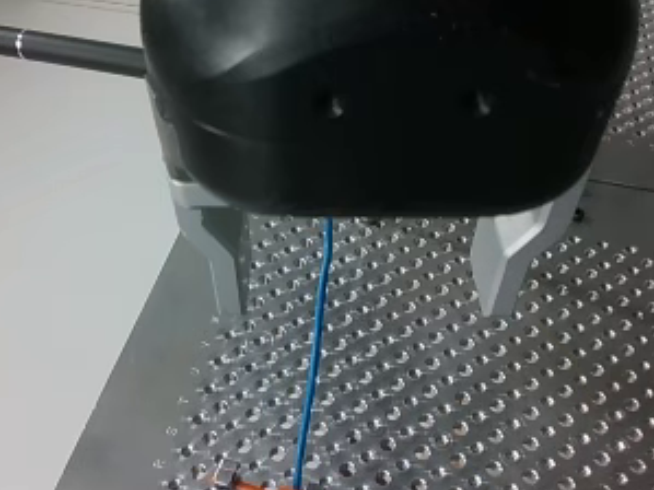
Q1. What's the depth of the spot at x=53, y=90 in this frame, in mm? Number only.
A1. 1809

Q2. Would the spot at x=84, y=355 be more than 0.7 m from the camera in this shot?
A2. Yep

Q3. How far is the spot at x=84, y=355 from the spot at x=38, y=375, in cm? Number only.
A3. 9.0

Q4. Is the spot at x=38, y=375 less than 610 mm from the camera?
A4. Nope

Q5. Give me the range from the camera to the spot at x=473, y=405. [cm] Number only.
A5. 40.0

